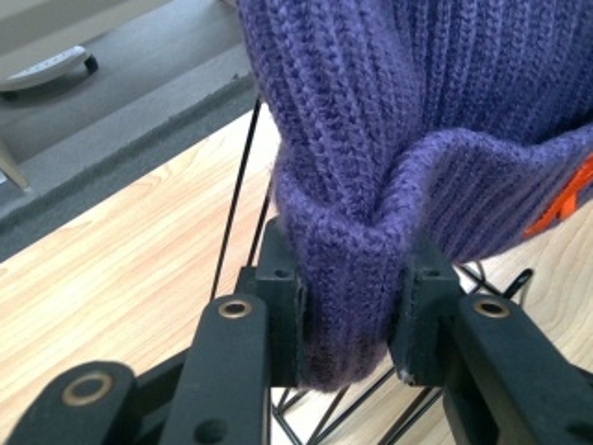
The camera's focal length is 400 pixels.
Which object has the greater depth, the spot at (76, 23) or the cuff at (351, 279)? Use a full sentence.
Of the spot at (76, 23) and the cuff at (351, 279), the one sitting further away is the spot at (76, 23).
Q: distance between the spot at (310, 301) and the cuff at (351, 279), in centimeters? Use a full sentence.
Taking depth into account, the spot at (310, 301) and the cuff at (351, 279) are 1.0 centimeters apart.
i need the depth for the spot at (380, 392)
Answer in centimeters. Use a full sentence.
The spot at (380, 392) has a depth from the camera of 28.6 centimeters.
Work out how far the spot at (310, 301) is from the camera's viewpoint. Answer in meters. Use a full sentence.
The depth of the spot at (310, 301) is 0.079 meters.
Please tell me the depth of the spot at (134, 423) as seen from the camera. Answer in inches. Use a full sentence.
From the lens, the spot at (134, 423) is about 2.3 inches away.
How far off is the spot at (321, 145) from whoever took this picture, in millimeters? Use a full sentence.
The range from the camera to the spot at (321, 145) is 70 millimeters.
